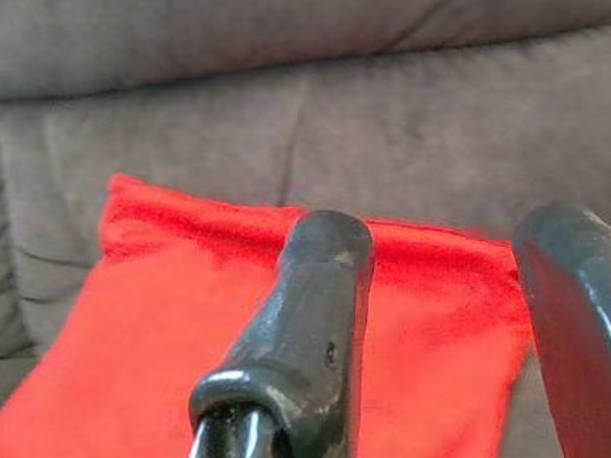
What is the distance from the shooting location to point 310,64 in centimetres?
47.9

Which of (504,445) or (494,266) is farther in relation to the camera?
(494,266)

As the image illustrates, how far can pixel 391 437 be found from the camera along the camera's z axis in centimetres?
37.5

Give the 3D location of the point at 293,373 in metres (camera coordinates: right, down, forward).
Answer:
(-0.001, 0.014, 0.060)

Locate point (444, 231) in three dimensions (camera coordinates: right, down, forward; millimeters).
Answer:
(109, 2, 448)

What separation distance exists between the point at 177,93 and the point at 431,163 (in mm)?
249

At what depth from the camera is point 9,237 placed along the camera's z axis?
70.2 centimetres

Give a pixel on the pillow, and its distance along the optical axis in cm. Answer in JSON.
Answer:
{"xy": [180, 378], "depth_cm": 42.7}

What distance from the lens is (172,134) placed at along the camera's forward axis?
21.57 inches

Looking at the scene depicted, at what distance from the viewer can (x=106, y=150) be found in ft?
1.925

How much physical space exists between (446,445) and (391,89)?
26.2 centimetres

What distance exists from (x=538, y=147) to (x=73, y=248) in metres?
0.485

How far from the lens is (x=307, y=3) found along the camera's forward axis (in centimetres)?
44.0

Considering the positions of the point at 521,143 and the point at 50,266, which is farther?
the point at 50,266

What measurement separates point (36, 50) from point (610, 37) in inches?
20.39

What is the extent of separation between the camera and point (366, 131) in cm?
46.3

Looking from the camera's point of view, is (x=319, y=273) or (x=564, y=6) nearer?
(x=319, y=273)

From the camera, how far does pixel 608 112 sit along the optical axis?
1.334ft
